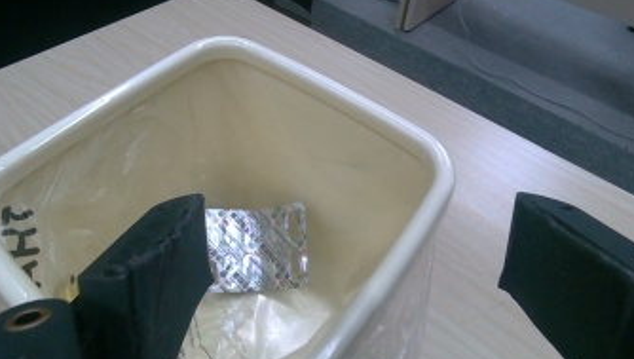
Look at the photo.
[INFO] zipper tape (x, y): Not visible
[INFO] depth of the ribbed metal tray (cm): Not in the image
[INFO] silver blister pack position in the image: 255,247
